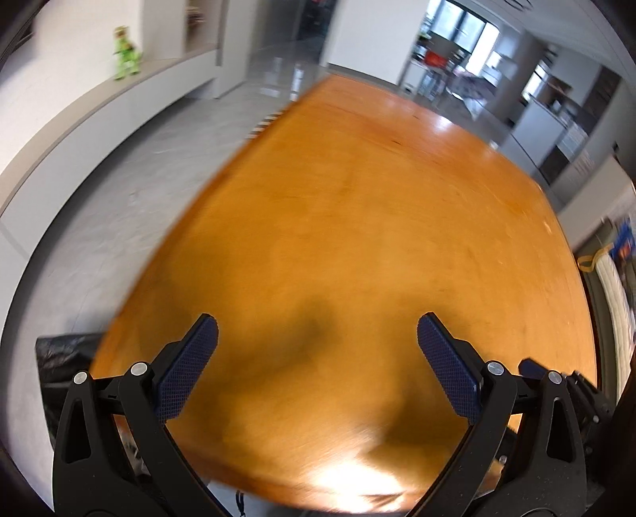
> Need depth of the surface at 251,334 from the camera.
Approximately 0.147 m.
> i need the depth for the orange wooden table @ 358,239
About 0.210 m from the camera.
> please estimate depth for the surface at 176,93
I'd estimate 0.787 m.
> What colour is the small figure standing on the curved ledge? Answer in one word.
Green
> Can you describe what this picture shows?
A black two-fingered gripper hovers over a shiny, bare wooden table in a bright room with a grey floor, a curved white ledge and a kitchen-like area in the background.
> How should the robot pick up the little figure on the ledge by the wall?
Gently, around its body
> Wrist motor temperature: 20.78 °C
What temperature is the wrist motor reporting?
The wrist motor is reporting 20.78 °C.
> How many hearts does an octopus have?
An octopus has three hearts.
